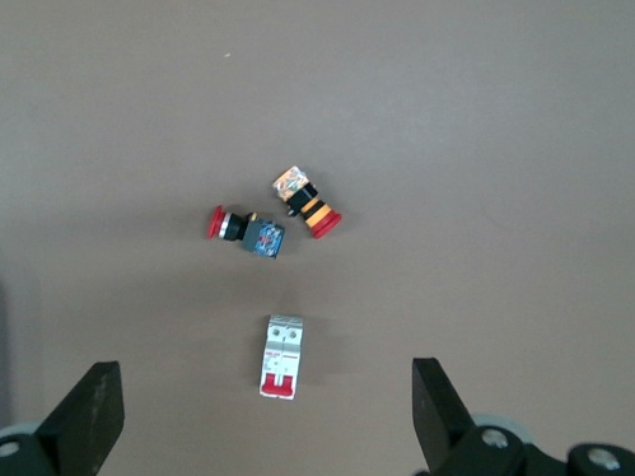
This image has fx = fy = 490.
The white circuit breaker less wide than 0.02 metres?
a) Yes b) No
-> b
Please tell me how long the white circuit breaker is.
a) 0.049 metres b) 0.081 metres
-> b
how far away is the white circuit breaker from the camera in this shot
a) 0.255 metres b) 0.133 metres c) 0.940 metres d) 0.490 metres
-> d
